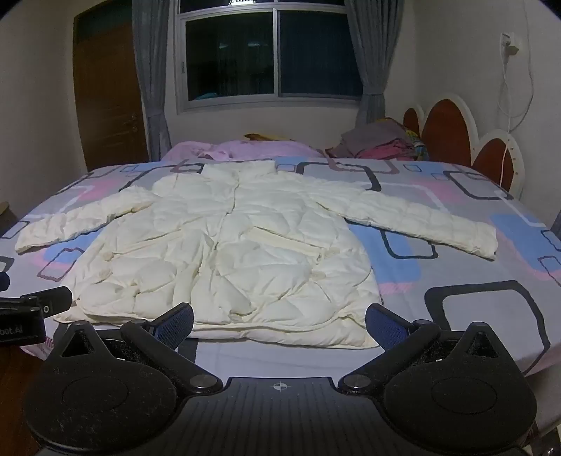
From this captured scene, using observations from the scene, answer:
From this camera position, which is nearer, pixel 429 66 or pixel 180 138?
pixel 429 66

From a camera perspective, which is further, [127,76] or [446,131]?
[127,76]

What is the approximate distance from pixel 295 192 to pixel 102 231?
0.447 m

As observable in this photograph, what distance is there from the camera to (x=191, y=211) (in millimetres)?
546

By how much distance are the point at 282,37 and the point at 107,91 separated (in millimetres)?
1679

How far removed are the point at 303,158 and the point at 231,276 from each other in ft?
2.397

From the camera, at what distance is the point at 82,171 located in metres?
2.166

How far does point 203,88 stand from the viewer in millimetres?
1959

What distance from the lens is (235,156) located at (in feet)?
3.520

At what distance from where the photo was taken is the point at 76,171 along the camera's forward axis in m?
2.090

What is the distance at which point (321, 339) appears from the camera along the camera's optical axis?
0.281 metres

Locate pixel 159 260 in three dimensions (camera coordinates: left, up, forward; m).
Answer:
(0.189, -0.030, 0.379)

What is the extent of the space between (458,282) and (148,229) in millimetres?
574

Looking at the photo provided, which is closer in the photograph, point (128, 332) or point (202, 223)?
point (128, 332)

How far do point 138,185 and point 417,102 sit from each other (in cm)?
214.4

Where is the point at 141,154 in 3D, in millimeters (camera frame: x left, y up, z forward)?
(1312, 826, 2123)

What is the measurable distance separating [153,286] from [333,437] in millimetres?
333

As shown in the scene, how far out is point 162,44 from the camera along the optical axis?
1.564 m

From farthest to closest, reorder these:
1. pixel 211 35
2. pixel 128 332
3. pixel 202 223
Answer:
1. pixel 211 35
2. pixel 202 223
3. pixel 128 332

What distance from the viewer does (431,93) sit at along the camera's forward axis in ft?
4.979

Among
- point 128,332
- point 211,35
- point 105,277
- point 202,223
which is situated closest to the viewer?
point 128,332

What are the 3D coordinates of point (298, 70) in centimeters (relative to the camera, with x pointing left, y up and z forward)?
(-16.0, 146.4, 188.3)

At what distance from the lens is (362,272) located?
356mm
